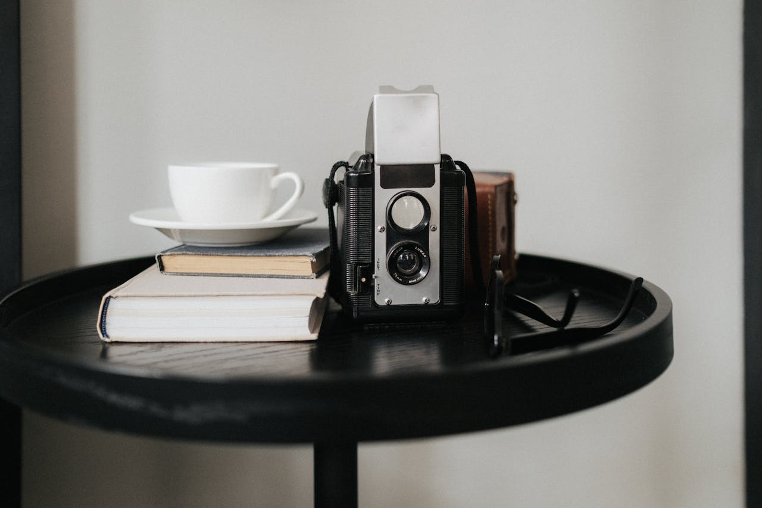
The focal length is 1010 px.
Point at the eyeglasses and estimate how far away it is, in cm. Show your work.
Pixel: (540, 317)
Endpoints: (484, 318), (624, 318)
Size in the image = 624 - 484 = 140 px
Real size ≈ 8.9 cm
Distance = focal length * real size / size in the image = 1010 * 8.9 / 140 = 64.2 cm
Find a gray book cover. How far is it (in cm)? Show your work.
Pixel: (253, 258)
Endpoints: (158, 264), (330, 250)
Size in the image = sqrt((330 - 158)^2 + (264 - 250)^2) = 173 px
Real size ≈ 12.2 cm
Distance = focal length * real size / size in the image = 1010 * 12.2 / 173 = 71.2 cm
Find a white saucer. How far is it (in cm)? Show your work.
Pixel: (219, 230)
Endpoints: (130, 220), (315, 219)
Size in the image = sqrt((315 - 130)^2 + (220 - 219)^2) = 185 px
Real size ≈ 13.8 cm
Distance = focal length * real size / size in the image = 1010 * 13.8 / 185 = 75.3 cm
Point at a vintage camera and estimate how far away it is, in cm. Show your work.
Pixel: (402, 217)
Endpoints: (400, 320), (402, 91)
Size in the image = sqrt((402 - 400)^2 + (320 - 91)^2) = 229 px
Real size ≈ 15.3 cm
Distance = focal length * real size / size in the image = 1010 * 15.3 / 229 = 67.5 cm
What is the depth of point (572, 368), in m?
0.577
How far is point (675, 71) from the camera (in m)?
0.995
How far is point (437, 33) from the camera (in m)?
0.980
